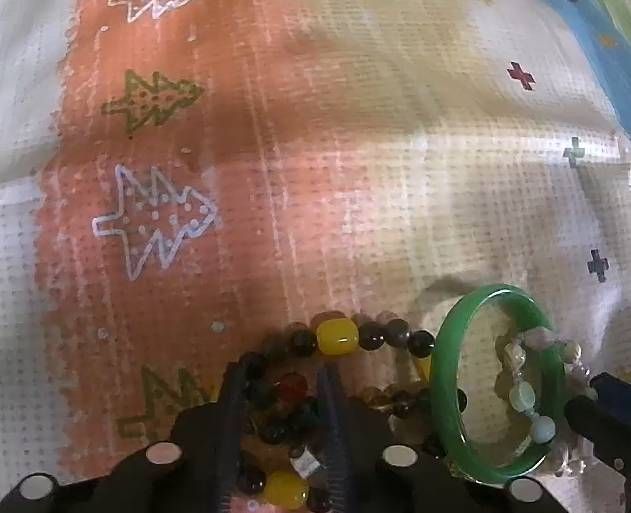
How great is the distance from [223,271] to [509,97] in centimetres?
16.4

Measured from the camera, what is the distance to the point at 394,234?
0.499 ft

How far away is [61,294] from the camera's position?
0.393ft

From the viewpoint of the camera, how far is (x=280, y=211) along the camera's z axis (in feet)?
0.456

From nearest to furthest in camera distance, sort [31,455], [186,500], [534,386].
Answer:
[186,500], [31,455], [534,386]

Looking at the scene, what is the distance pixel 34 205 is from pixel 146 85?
71mm

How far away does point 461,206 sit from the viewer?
6.29 inches

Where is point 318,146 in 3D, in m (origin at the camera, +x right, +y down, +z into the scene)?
(0.001, -0.038, 0.142)

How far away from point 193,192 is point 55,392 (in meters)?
0.080

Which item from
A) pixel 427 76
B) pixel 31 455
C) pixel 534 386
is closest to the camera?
pixel 31 455

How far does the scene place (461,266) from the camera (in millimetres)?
155

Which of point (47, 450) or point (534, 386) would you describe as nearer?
point (47, 450)

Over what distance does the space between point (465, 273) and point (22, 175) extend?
16.9cm

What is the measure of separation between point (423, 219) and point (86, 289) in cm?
12.3

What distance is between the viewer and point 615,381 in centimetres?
13.1

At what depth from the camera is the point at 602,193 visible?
0.576 feet

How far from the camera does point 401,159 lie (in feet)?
0.496

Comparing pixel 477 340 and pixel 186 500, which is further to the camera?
pixel 477 340

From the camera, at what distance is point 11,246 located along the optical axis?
4.49 inches

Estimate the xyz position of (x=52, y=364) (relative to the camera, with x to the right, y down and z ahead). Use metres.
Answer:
(-0.085, 0.035, 0.113)

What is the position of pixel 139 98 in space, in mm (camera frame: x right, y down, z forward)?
(-71, -66, 153)

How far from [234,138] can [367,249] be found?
0.061 meters
